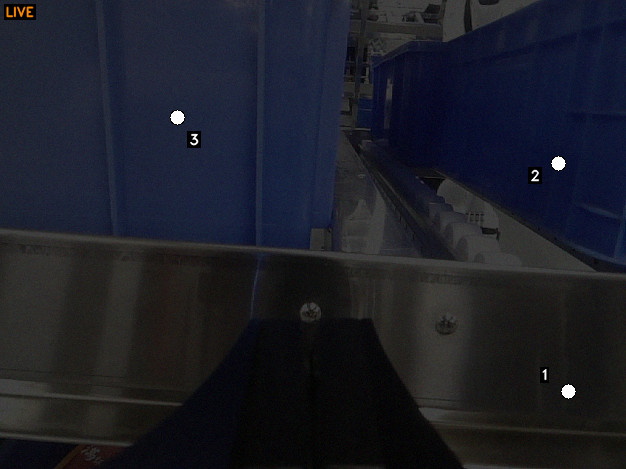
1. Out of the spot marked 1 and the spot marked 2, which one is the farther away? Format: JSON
{"estimate": "spot marked 2"}
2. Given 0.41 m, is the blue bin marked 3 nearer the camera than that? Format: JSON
{"estimate": true}
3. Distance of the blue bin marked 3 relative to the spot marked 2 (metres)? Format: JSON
{"estimate_m": 0.259}
